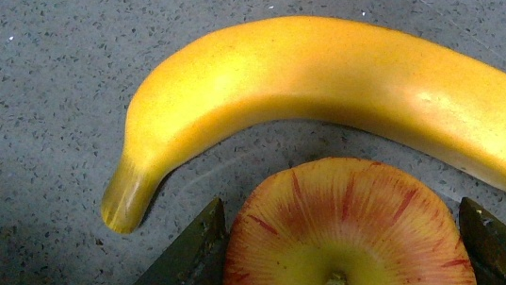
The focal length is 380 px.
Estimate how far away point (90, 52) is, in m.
0.182
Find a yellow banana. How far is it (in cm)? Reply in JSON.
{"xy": [386, 82], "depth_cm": 12.9}
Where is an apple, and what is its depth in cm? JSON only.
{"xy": [346, 254], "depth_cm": 7.8}
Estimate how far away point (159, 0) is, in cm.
19.0
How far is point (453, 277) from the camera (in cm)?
7.6
